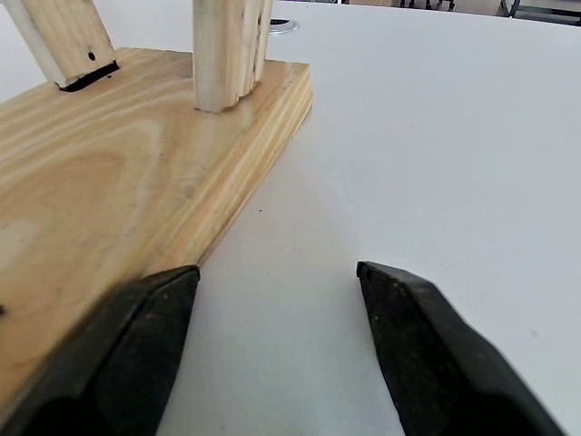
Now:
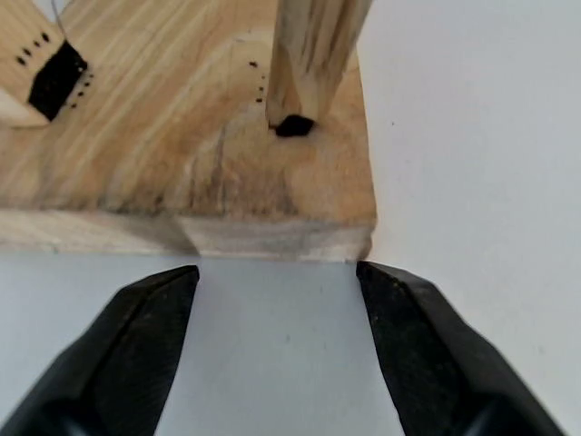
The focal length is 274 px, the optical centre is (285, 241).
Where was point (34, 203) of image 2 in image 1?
out of view
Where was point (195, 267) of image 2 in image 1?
on the gripper
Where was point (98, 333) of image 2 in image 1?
on the gripper
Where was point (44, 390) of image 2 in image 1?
on the gripper
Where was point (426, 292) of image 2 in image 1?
on the gripper
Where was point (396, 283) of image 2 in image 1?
on the gripper
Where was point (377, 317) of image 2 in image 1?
on the gripper
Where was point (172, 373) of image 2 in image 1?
on the gripper
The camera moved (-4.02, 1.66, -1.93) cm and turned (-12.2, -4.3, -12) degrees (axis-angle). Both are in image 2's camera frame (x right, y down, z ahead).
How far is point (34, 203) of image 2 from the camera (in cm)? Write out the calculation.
Same point in image 1: out of view, so can't triangulate
Estimated depth ≈ 8.3 cm
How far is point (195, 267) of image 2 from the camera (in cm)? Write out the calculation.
Same point in image 1: it moves with the camera, so can't triangulate
Estimated depth ≈ 8.9 cm
